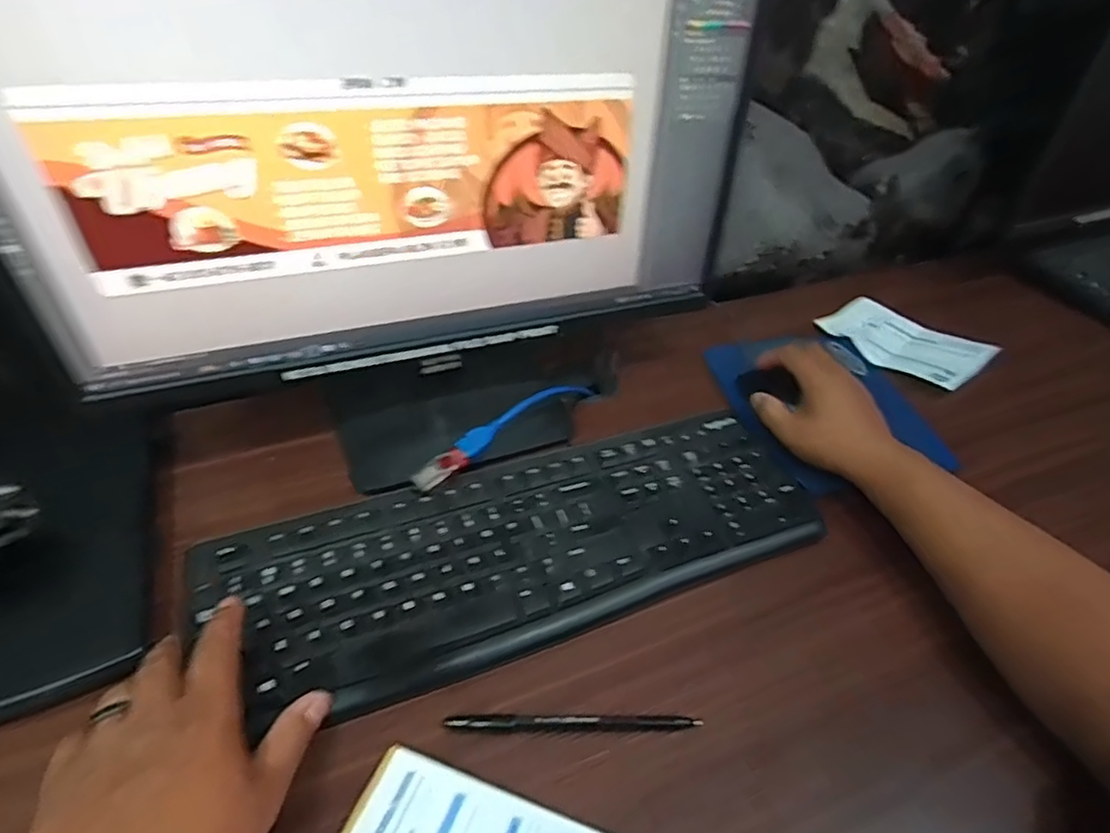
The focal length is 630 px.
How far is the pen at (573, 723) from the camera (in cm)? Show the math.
Edge pixels: (443, 723), (704, 723)
True size parallel to the image plane ≈ 15.6 cm
Size in the image = 704 - 443 = 261 px
Distance = focal length × true size / size in the image = 630 × 15.6 / 261 = 37.7 cm
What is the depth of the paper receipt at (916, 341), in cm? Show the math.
Edge pixels: (827, 315), (980, 372)
True size parallel to the image plane ≈ 18.1 cm
Size in the image = √((980 - 827)² + (372 - 315)²) = 163 px
Distance = focal length × true size / size in the image = 630 × 18.1 / 163 = 70.0 cm
